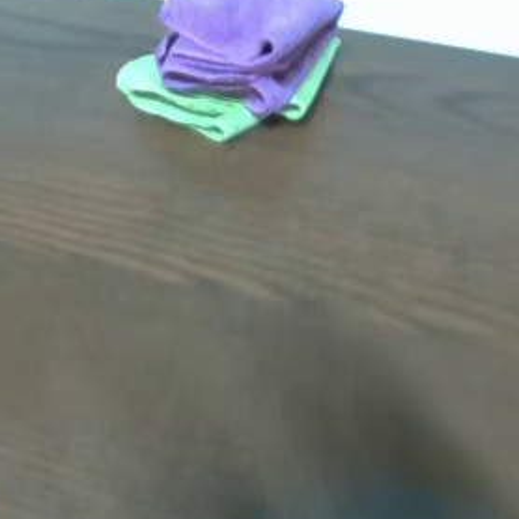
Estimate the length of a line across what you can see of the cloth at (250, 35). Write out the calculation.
Physical span ≈ 12.5 cm
Endpoints: (163, 9), (318, 57)
Apparent span = sqrt((318 - 163)^2 + (57 - 9)^2) = 162 px
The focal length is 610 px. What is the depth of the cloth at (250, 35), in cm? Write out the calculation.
Depth = focal length * physical span / apparent span = 610 * 12.5 / 162 = 47.1 cm
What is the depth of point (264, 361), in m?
0.33
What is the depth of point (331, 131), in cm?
47.1
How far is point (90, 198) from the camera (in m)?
0.40
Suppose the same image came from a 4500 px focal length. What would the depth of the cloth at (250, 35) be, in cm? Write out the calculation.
Depth = focal length * physical span / apparent span = 4500 * 12.5 / 162 = 347.2 cm
